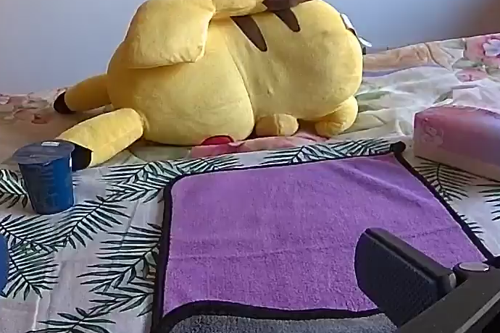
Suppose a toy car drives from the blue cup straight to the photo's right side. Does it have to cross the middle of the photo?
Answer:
Yes.
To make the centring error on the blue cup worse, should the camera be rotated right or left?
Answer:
Right.
